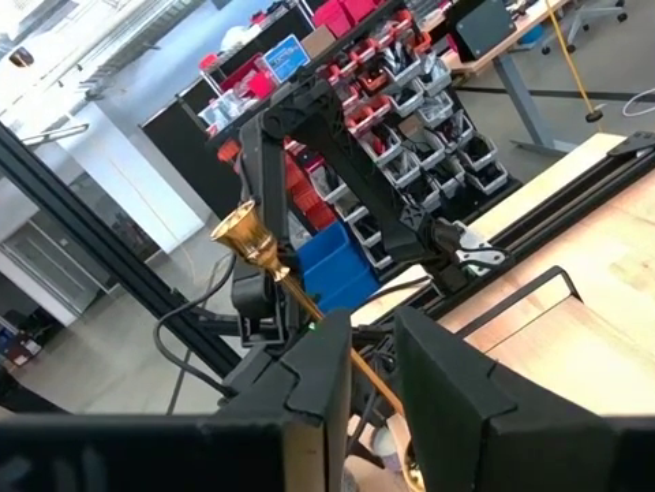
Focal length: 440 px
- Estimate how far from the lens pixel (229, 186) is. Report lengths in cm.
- Approx. 439.1 centimetres
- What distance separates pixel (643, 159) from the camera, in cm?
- Approx. 65.2 centimetres
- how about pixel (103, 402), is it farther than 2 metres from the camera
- Yes
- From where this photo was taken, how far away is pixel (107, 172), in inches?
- Approx. 185.4 inches
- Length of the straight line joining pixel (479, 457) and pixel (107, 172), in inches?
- Approx. 208.2 inches
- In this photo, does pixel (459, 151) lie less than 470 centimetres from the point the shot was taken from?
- Yes
